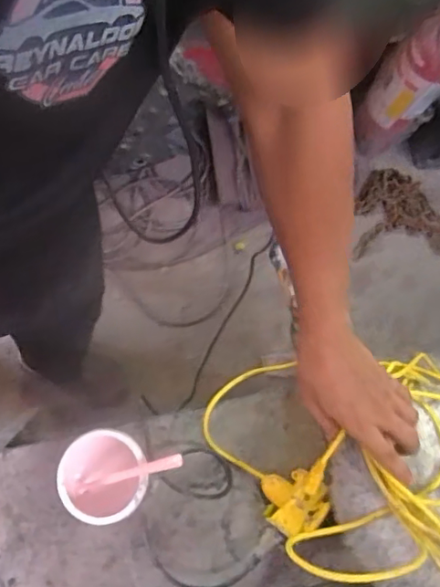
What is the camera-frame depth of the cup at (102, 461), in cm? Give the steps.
Opposite edges: (101, 428), (101, 526)
Actual size parallel to the image plane ≈ 11.8 cm
Apparent size = 526 − 428 = 98 px
Focal length ≈ 550 px
Distance = focal length × actual size / apparent size = 550 × 11.8 / 98 = 66.2 cm
